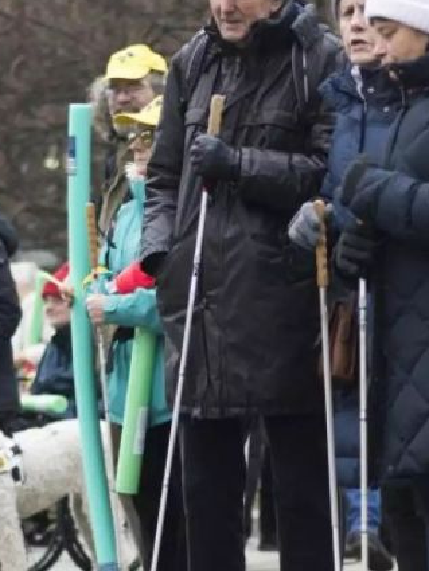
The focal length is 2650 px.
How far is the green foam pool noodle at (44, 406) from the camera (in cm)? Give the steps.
Edges: (20, 401), (69, 406)
Real size ≈ 25.4 cm
Apparent size = √((69 − 20)² + (406 − 401)²) = 49 px
Distance from the camera = focal length × real size / apparent size = 2650 × 25.4 / 49 = 1373.7 cm
